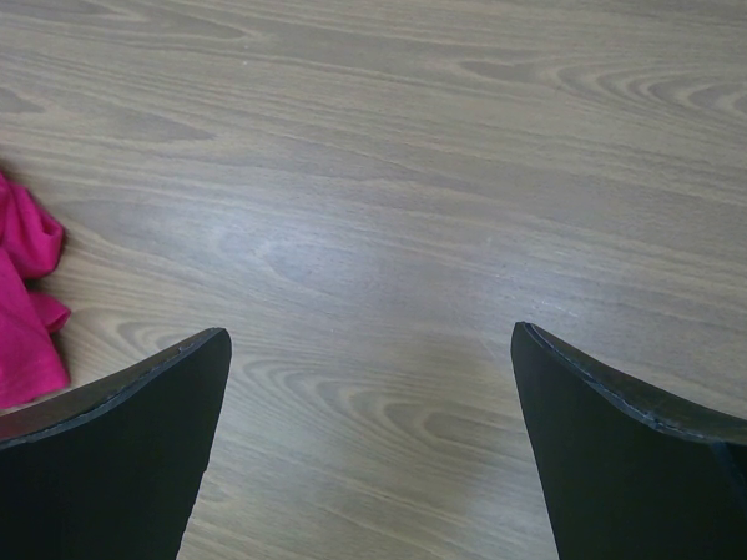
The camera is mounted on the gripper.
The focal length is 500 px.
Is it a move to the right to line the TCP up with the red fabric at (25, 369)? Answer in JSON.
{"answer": false}
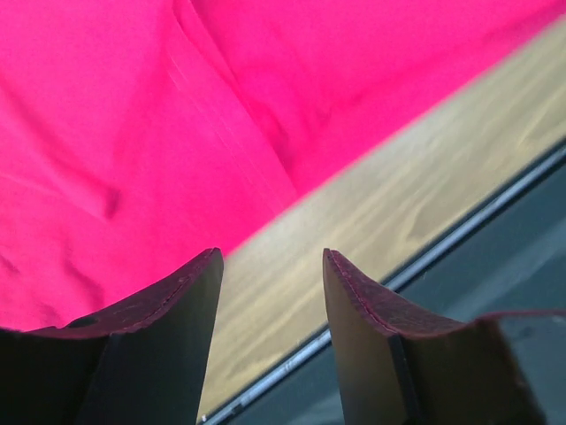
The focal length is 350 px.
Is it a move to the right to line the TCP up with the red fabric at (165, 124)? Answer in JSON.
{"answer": false}
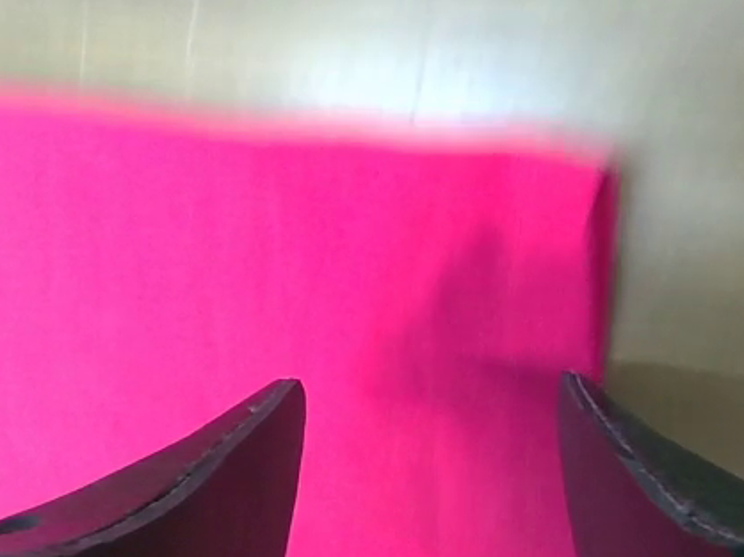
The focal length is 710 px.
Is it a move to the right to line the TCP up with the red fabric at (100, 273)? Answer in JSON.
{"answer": false}
